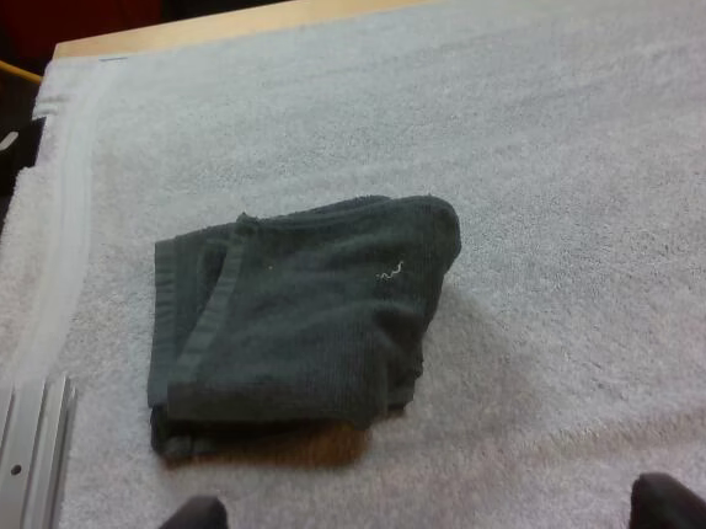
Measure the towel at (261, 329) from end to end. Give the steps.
Actual size ≈ 17.2 cm
Endpoints: (152, 345), (435, 305)
Size in the image = √((435 − 152)² + (345 − 305)²) = 286 px
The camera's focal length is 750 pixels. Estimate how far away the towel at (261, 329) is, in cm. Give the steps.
Depth = focal length × actual size ÷ size in the image = 750 × 17.2 ÷ 286 = 45.1 cm
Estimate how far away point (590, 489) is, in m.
0.369
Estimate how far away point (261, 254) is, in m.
0.456
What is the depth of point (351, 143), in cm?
56.6
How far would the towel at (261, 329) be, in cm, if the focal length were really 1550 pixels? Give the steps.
Depth = focal length × actual size ÷ size in the image = 1550 × 17.2 ÷ 286 = 93.2 cm
